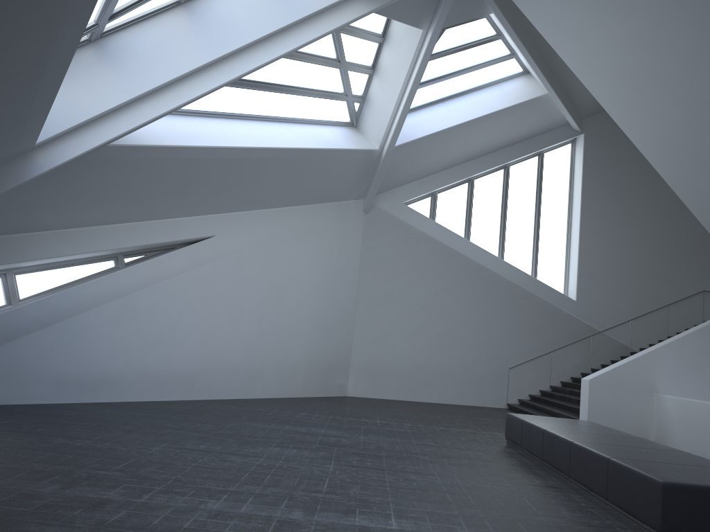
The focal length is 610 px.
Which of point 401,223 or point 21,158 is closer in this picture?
point 21,158

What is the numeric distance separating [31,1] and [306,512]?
448cm

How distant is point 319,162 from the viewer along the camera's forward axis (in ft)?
50.7

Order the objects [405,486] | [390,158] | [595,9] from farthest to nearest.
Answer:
[390,158], [595,9], [405,486]

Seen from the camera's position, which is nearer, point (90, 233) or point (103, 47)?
point (103, 47)

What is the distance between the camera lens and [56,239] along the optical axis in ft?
36.0

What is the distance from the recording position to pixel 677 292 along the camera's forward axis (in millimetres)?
21719

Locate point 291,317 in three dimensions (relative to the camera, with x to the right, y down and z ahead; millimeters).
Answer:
(-1654, 1347, 16031)

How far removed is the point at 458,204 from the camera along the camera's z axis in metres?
20.5

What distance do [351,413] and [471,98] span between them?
10497 mm

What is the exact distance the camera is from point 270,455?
307 inches

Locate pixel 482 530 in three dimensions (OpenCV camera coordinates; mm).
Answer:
(1096, 2284, 5296)

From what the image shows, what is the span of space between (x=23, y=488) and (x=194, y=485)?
145 centimetres

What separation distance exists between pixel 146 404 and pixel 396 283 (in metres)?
9.30

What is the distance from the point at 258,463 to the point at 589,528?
3651 millimetres

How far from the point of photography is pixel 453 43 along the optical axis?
16828 mm

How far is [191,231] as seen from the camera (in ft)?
43.9

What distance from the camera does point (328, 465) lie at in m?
7.53

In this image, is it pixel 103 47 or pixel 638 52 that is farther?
pixel 638 52

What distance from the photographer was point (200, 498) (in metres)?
5.46

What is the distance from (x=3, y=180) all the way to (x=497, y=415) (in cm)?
1287

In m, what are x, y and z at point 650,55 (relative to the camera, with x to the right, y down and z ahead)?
(5.11, -3.64, 10.62)

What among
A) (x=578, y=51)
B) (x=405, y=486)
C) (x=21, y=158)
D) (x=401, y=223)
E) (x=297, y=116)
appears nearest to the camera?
(x=405, y=486)
